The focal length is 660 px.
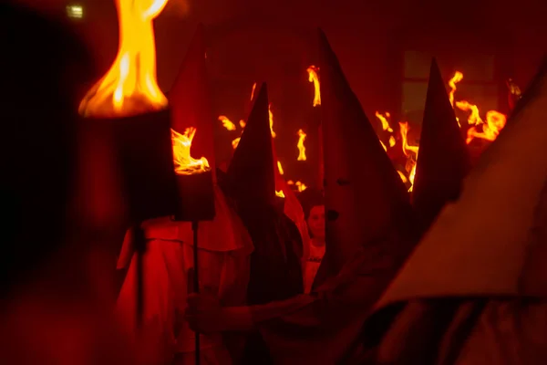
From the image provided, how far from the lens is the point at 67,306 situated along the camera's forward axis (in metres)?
3.25

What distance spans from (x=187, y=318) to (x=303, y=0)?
4.25m

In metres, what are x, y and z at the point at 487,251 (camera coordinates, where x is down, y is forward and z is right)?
(0.10, 0.97, 0.31)

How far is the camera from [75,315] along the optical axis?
3334mm

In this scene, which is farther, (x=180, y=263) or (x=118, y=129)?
(x=180, y=263)

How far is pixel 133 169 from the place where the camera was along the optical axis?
6.07ft

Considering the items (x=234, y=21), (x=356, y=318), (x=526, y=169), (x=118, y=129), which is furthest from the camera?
(x=234, y=21)

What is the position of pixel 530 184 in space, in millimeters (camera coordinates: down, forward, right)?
(3, 1000, 388)

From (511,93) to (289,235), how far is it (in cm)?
301

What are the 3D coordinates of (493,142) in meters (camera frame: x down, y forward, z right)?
(-0.07, 1.09, 0.36)

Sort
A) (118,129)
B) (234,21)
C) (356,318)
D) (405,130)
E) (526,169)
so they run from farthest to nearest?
1. (234,21)
2. (405,130)
3. (356,318)
4. (118,129)
5. (526,169)

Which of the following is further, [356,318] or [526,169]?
[356,318]

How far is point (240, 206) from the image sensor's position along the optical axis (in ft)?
10.5

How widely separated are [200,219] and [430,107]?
1390 mm

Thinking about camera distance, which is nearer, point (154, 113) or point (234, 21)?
point (154, 113)

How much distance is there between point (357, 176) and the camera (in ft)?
10.2

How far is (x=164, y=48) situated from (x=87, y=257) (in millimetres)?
3108

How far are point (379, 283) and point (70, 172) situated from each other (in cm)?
180

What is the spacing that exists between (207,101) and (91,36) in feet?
4.88

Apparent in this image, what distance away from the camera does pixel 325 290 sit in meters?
2.98

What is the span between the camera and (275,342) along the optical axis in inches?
116

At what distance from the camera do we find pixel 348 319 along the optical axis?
296 centimetres

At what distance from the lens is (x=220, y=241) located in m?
2.96
